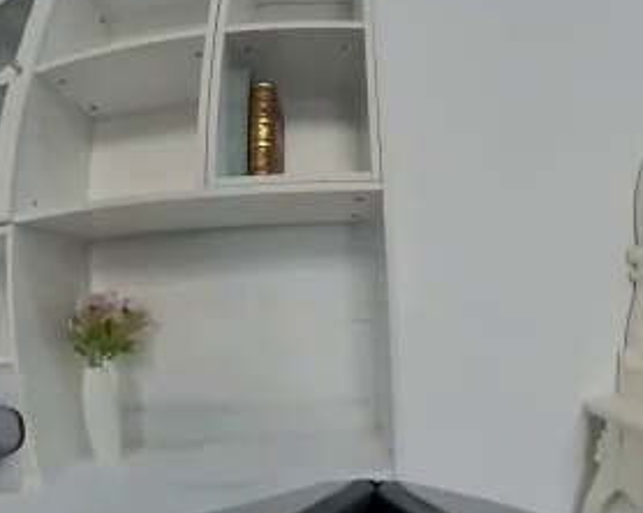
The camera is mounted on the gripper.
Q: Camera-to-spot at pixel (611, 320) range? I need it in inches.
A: 30.4in
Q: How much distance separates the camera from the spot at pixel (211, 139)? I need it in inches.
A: 23.2in
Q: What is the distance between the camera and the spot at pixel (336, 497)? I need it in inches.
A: 3.4in
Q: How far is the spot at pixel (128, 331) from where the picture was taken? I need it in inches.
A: 28.1in
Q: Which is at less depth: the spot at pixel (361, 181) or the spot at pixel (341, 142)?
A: The spot at pixel (361, 181)
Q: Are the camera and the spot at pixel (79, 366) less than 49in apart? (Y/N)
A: Y
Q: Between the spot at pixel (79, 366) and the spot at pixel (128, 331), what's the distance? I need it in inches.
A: 6.3in
